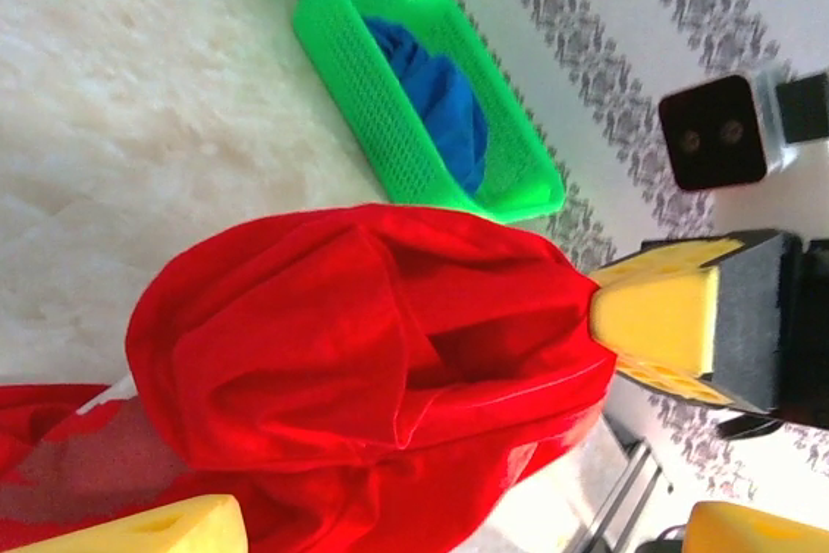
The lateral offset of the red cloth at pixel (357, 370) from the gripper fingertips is 0.034 m to the left.
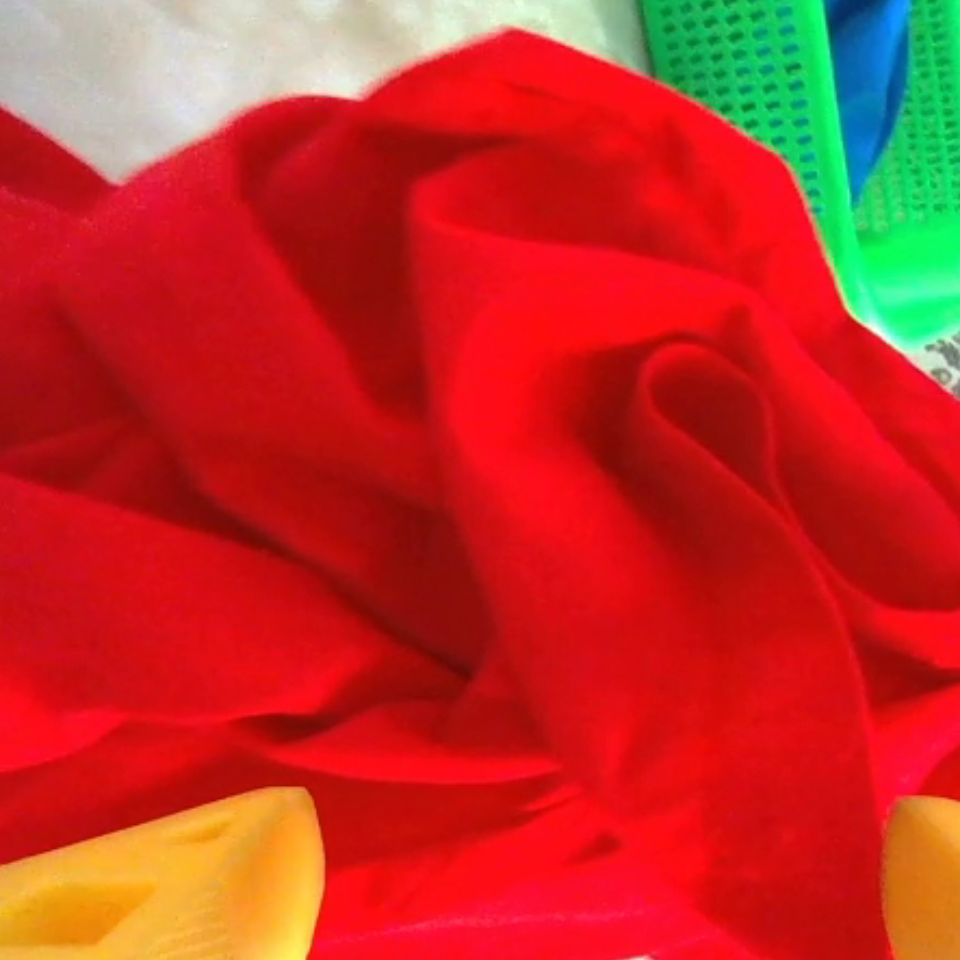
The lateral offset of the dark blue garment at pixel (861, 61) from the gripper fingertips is 0.122 m to the right.
